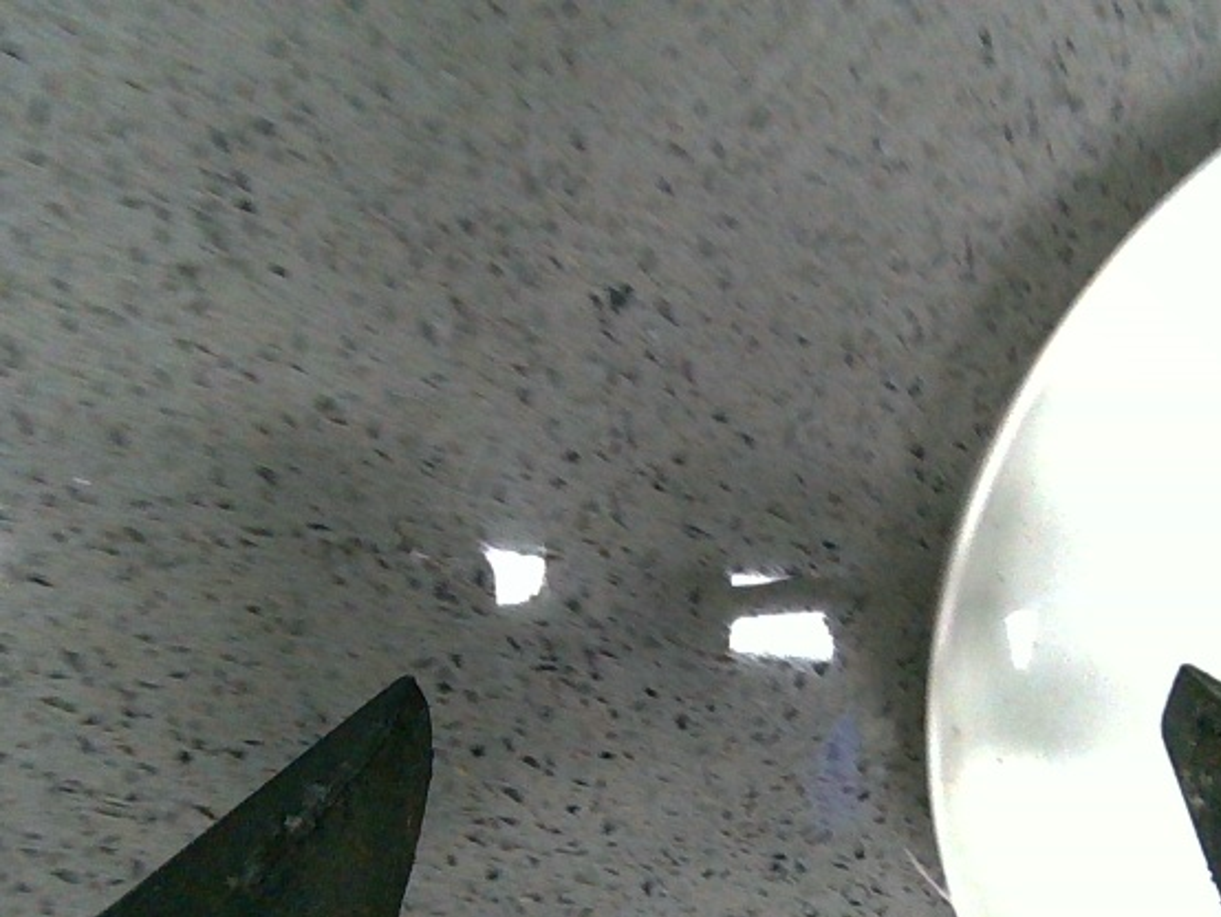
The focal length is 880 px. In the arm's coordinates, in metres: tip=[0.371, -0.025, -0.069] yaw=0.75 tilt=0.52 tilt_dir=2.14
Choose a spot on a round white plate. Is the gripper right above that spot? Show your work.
Round white plate: at (1162, 519)
Spot straight below the gripper: (748, 659)
Gap right in the picture ≈ 0.064 m
Gap up in the picture ≈ 0.022 m
Picture right, in the arm's axes = (cos(yaw), sin(yaw)) = (cos(0.75), sin(0.75)) = (0.732, 0.682)
Picture up, in the arm's axes = (-sin(yaw), cos(yaw)) = (-0.682, 0.732)
Move = gap right * picture right + gap up * picture up = 0.064 * (0.732, 0.682) + 0.022 * (-0.682, 0.732) = (0.032, 0.060) m
Goal = tip + move = (0.371, -0.025) + (0.032, 0.060) = (0.403, 0.035) m
Distance to move = sqrt(0.032^2 + 0.060^2) = 0.068 m
Lined up (within 0.02 m)? 0.068 >= 0.02, so no
